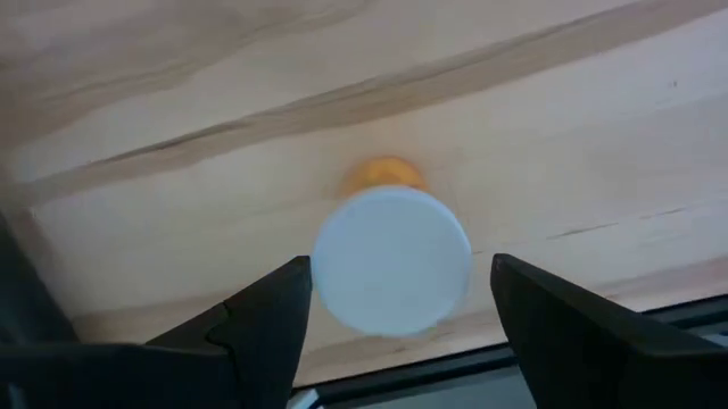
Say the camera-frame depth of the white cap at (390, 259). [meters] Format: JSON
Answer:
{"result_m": 0.098}
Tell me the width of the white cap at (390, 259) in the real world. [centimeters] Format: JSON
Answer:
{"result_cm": 4.3}
